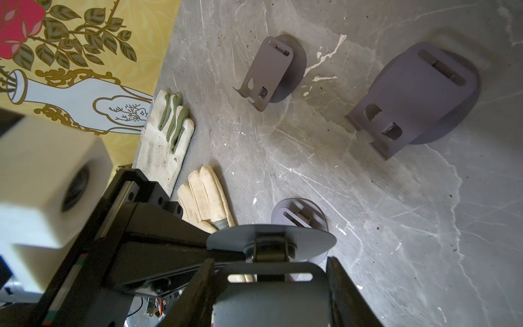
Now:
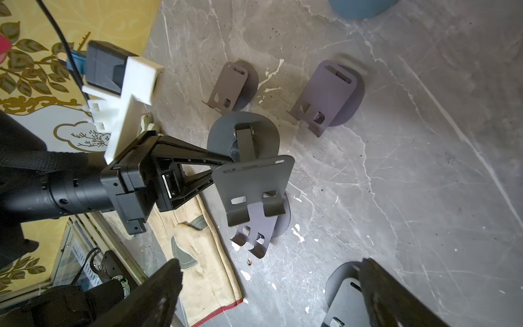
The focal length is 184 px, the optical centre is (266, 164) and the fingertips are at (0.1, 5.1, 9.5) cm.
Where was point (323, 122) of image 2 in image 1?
[398, 138]
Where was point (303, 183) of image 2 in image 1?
[351, 213]
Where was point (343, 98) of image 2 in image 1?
[442, 107]
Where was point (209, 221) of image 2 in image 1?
[232, 226]
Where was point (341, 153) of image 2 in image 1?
[417, 185]
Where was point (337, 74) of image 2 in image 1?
[436, 65]
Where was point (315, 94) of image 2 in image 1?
[391, 95]
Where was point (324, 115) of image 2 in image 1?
[401, 128]
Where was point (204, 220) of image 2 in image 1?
[227, 224]
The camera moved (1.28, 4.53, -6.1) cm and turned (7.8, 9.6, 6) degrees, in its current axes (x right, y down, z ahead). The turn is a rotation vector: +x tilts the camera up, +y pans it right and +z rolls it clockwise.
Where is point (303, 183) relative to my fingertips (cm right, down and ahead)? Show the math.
Same point in image 1: (351, 213)
Lens distortion: small
Without the rotation = (351, 213) rotated by (-7.8, -9.6, -6) degrees = (324, 229)
Parallax in y = 229 - 183 = 46 px
Pixels from centre = 229 - 164 = 65 px
Depth = (focal length * move down - pixels from centre * move ahead) / parallax = (184 * 4.53 - 65 * (-6.1)) / 46 = (833.52 - (-396.5)) / 46 = 1230.02 / 46 = 26.7 cm
Right of the camera ≈ 5.3 cm
Down from the camera ≈ 2.6 cm
Offset = (right, down, depth) - fingertips = (5.3, 2.6, 26.7) - (0.1, 5.1, 9.5) = (5.2, -2.5, 17.2) cm
If I closed now, would that point be between the fingertips? no
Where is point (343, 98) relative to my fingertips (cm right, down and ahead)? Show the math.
Same point in image 1: (442, 107)
Lens distortion: small
Without the rotation = (442, 107) rotated by (-7.8, -9.6, -6) degrees = (382, 125)
Parallax in x = 382 - 343 = 39 px
Pixels from centre = 382 - 266 = 116 px
Depth = (focal length * move right - pixels from centre * move ahead) / parallax = (184 * 1.28 - 116 * (-6.1)) / 39 = (235.52 - (-707.6)) / 39 = 943.12 / 39 = 24.2 cm
Right of the camera ≈ 10.0 cm
Down from the camera ≈ -8.1 cm
Offset = (right, down, depth) - fingertips = (10.0, -8.1, 24.2) - (0.1, 5.1, 9.5) = (9.9, -13.2, 14.7) cm
If I closed now, would that point be between the fingertips? no
